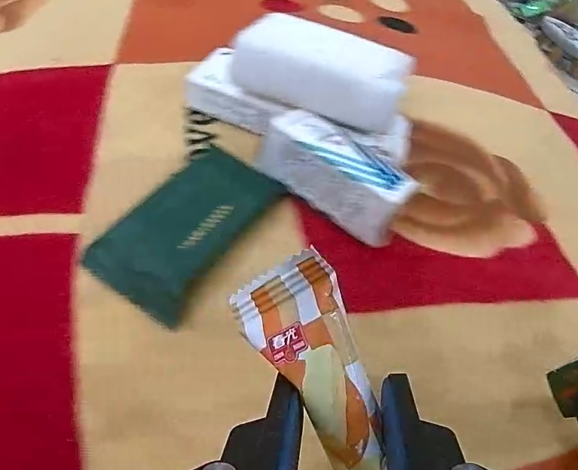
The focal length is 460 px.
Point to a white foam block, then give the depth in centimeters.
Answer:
[321, 75], 21.2 centimeters

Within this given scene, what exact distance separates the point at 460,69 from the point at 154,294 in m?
0.301

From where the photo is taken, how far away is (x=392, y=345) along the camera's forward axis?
18.8cm

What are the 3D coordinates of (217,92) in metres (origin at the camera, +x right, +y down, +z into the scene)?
(-0.039, -0.076, 0.240)

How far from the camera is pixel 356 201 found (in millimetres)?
203

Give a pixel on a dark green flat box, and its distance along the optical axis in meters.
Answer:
(181, 238), 0.190 meters

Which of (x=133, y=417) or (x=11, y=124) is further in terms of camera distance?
(x=11, y=124)

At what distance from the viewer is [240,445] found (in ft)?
0.282

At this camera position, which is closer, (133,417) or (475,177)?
(133,417)

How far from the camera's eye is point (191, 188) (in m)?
0.207

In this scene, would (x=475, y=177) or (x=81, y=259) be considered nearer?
(x=81, y=259)

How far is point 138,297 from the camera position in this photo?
7.03 inches

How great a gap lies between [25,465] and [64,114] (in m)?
0.185

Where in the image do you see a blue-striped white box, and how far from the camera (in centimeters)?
[340,173], 20.1 centimeters

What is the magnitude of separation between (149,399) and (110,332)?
3.1cm

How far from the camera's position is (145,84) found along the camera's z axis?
0.863 ft

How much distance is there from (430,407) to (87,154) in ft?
0.666

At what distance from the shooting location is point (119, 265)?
7.06 inches

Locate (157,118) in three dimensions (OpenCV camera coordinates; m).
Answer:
(-0.074, -0.065, 0.247)

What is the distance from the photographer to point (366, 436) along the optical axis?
0.327ft
